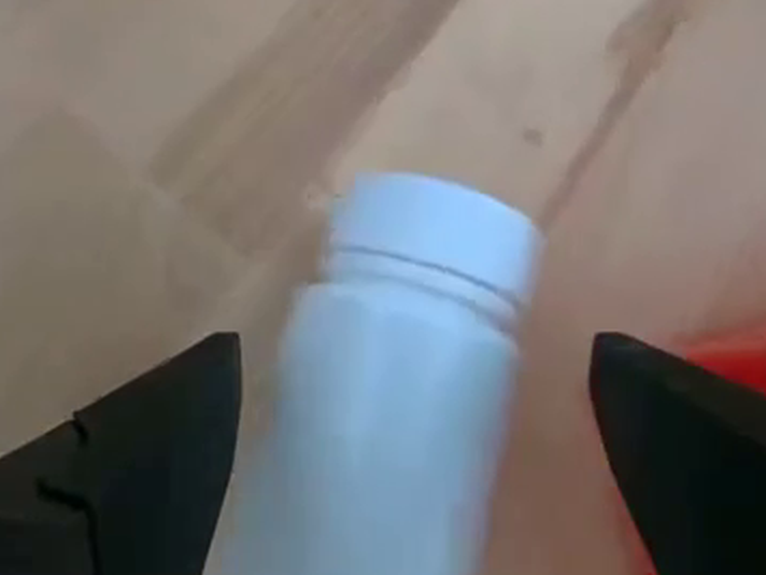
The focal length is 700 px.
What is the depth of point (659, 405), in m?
0.085
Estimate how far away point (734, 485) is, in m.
0.072
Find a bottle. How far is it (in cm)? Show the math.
Pixel: (369, 477)
Edge pixels: (281, 388), (502, 434)
Size in pixels = sqrt((502 - 281)**2 + (434 - 388)**2) = 226 px
Physical size ~ 3.7 cm
Distance from the camera = focal length * physical size / size in pixels = 700 * 3.7 / 226 = 11.5 cm
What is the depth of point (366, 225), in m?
0.112
